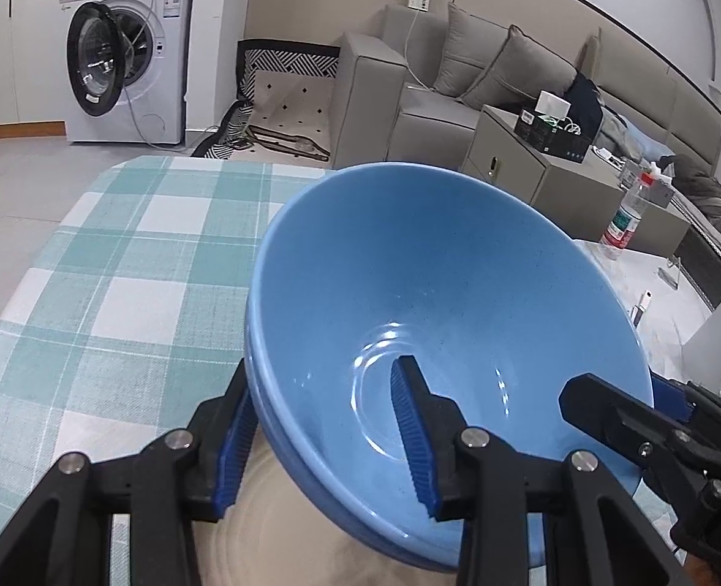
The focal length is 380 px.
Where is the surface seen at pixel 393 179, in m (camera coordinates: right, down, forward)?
(0.016, -0.053, 0.169)

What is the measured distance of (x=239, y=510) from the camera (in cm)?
19.1

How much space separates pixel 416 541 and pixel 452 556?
0.010 m

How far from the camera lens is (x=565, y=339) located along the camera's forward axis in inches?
6.75

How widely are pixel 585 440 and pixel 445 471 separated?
0.327ft

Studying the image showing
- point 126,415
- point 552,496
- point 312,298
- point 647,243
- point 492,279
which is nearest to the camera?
point 552,496

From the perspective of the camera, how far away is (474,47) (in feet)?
4.646

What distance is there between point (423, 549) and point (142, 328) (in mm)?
288

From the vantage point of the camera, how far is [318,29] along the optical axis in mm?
1582

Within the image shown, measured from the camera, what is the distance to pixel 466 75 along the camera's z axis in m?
1.499

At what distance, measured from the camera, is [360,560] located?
188 mm

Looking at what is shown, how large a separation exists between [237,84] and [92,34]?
87.0 cm

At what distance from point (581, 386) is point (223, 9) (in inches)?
62.61

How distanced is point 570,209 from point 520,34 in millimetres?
895

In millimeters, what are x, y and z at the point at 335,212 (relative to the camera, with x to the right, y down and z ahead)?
(-10, -34, 154)

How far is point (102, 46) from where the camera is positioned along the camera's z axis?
970mm

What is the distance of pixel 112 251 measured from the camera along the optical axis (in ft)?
1.070

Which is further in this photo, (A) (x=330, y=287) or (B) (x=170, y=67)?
(B) (x=170, y=67)

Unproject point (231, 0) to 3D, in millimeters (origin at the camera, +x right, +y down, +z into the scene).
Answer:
(-513, -1214, 1144)

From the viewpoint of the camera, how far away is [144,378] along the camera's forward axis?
0.246 m

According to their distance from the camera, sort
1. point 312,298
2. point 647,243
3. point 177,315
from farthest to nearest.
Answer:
1. point 647,243
2. point 177,315
3. point 312,298

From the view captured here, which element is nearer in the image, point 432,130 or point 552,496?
point 552,496

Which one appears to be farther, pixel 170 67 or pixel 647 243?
pixel 170 67
